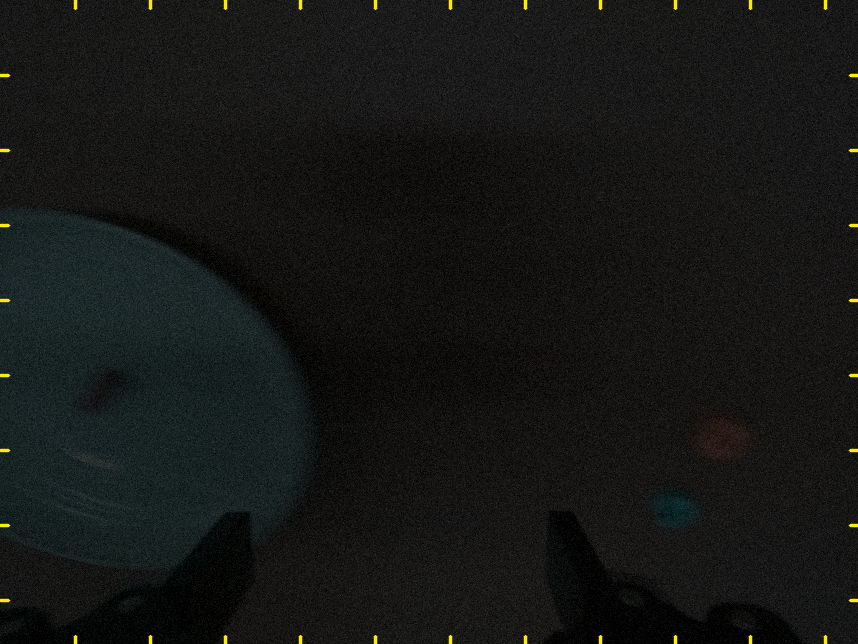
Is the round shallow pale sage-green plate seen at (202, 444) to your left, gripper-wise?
yes
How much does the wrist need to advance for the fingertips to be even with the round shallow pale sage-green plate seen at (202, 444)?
109 mm
